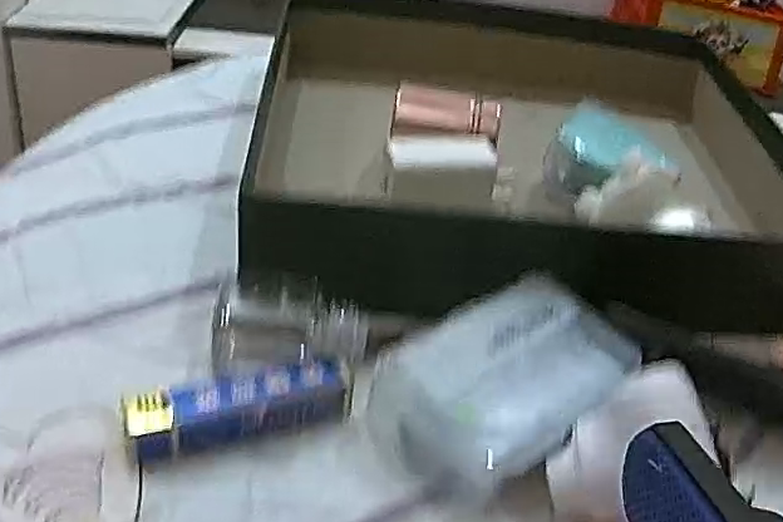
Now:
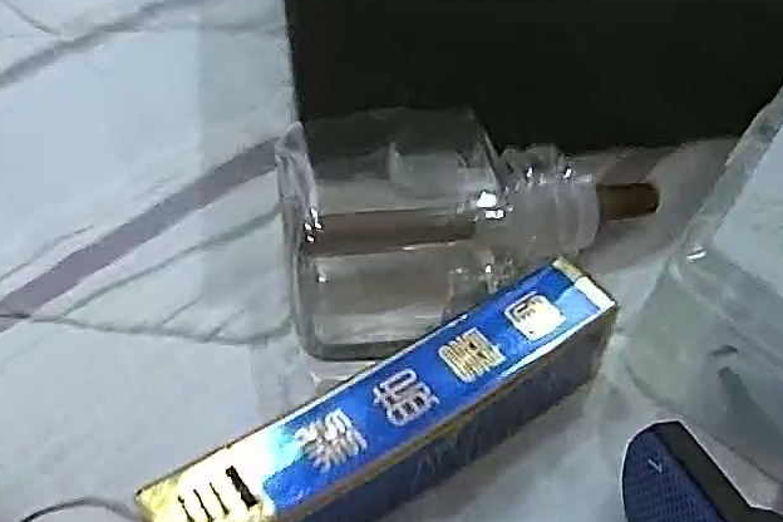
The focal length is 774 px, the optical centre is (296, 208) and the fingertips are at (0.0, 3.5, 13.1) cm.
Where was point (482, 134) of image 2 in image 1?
[319, 290]
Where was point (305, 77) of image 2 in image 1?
[244, 252]
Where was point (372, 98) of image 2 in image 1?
[282, 265]
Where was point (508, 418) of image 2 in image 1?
[291, 417]
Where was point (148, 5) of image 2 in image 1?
[181, 185]
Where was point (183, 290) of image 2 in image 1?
[161, 336]
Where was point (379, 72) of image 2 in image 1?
[287, 254]
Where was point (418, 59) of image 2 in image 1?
[301, 252]
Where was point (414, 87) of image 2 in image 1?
[301, 263]
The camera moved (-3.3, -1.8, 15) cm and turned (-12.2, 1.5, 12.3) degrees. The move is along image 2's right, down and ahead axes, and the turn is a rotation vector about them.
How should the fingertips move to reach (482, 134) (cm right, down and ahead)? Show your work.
Match in image 1: (319, 290)
Lens distortion: small
Corrected for the turn = (319, 290) rotated by (12.2, -1.5, -12.3) degrees = (298, 121)
Shift in x = 298 − 482 = -184 px
Pixels from centre = 298 − 296 = 2 px
Depth = (focal length × move right − pixels from centre × move ahead) ÷ shift = (774 × (-3.3) − 2 × 15) ÷ (-184) = (-2554.2 − 30) ÷ (-184) = -2584.2 ÷ (-184) = 14.0 cm
Right of the camera = (x − centre x) × depth ÷ focal length = (482 − 296) × 14.0 ÷ 774 = 3.4 cm
Down from the camera = (y − centre y) × depth ÷ focal length = (134 − 208) × 14.0 ÷ 774 = -1.3 cm
Offset = (right, down, depth) − fingertips = (3.4, -1.3, 14.0) − (0.0, 3.5, 13.1) = (3.4, -4.8, 0.9) cm
Between the fingers? no
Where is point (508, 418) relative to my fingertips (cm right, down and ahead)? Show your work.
Match in image 1: (291, 417)
Lens distortion: significant, but it mostly cancels in the depth
Corrected for the turn = (291, 417) rotated by (12.2, -1.5, -12.3) degrees = (297, 247)
Shift in x = 297 − 508 = -211 px
Pixels from centre = 297 − 296 = 1 px
Depth = (focal length × move right − pixels from centre × move ahead) ÷ shift = (774 × (-3.3) − 1 × 15) ÷ (-211) = (-2554.2 − 15) ÷ (-211) = -2569.2 ÷ (-211) = 12.2 cm
Right of the camera ≈ 3.5 cm
Down from the camera ≈ 3.5 cm
Offset = (right, down, depth) − fingertips = (3.5, 3.5, 12.2) − (0.0, 3.5, 13.1) = (3.5, 0.0, -0.9) cm
Between the fingers? maybe
